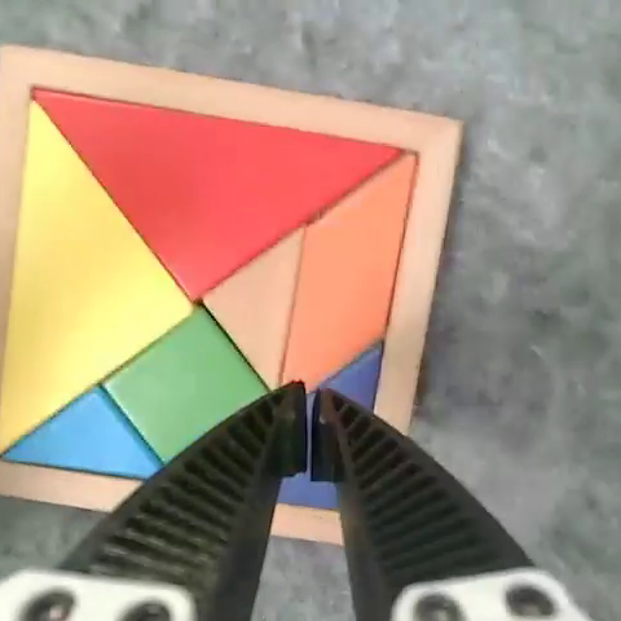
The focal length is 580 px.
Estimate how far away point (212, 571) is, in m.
0.078
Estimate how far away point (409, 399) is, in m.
0.162
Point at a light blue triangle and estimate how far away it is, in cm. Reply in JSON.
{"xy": [91, 439], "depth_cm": 16.1}
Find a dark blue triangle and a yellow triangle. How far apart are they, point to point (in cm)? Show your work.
Dark blue triangle: at (356, 381), depth ≈ 16.1 cm
Yellow triangle: at (95, 298), depth ≈ 15.7 cm
Difference in the image plane ≈ 7.4 cm
Depth difference = 16.1 − 15.7 = 0.4 cm
Total distance = √(difference in the image plane² + depth difference²) = √(7.4² + 0.4²) = 7.4 cm
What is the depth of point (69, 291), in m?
0.157
